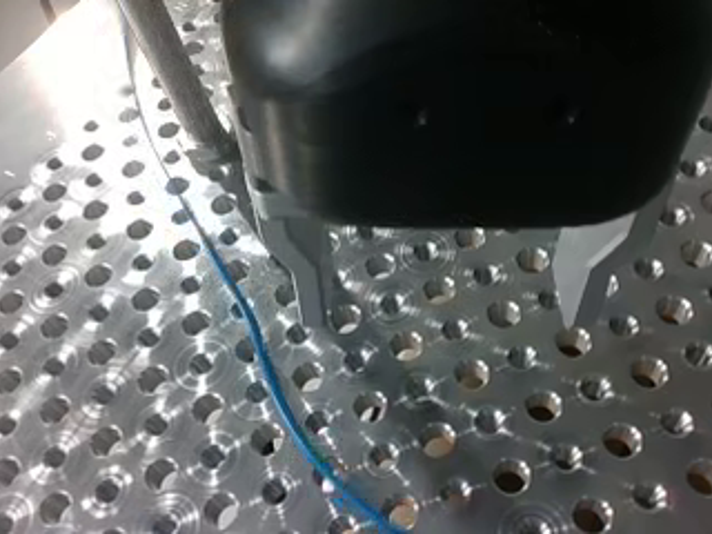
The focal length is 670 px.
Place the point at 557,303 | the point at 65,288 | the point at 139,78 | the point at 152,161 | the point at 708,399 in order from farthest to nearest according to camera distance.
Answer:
the point at 139,78 → the point at 152,161 → the point at 65,288 → the point at 557,303 → the point at 708,399

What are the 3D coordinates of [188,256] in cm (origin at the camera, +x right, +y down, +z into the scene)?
(-5.4, -0.3, 22.2)

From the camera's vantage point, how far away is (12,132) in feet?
0.884

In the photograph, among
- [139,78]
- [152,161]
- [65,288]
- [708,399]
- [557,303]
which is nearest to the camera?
[708,399]

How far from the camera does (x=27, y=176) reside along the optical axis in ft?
0.831

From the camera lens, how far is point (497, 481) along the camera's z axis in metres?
0.165

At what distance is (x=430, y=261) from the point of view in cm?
20.2

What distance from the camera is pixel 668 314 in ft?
0.601

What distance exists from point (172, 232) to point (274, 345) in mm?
59

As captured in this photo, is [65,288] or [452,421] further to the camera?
[65,288]

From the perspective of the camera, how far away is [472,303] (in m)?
0.191

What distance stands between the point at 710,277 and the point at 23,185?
229 mm

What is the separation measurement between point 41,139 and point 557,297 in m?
0.199

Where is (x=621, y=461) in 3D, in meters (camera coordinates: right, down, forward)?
(0.064, 0.047, 0.159)

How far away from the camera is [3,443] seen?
0.637 ft

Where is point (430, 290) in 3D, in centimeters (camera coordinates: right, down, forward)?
(2.2, 0.7, 19.7)

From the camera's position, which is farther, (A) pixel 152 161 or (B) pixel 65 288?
(A) pixel 152 161

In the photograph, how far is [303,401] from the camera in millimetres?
184

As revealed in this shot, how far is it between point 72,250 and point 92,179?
0.101 feet

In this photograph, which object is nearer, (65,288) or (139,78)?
(65,288)

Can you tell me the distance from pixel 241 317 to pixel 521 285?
0.272ft

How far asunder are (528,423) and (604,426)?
0.018 m

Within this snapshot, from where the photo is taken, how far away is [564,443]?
0.164 metres
